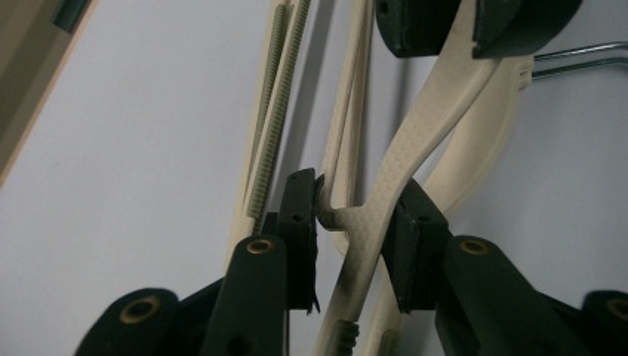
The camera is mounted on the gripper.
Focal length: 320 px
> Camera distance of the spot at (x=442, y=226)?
Somewhere near 69 millimeters.
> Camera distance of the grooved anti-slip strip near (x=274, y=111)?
Somewhere near 183 millimeters.
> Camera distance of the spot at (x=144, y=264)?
Somewhere near 196 millimeters.
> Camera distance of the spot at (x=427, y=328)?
Somewhere near 116 millimeters.
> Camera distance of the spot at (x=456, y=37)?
Somewhere near 74 millimeters.
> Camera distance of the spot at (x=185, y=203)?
Somewhere near 197 millimeters.
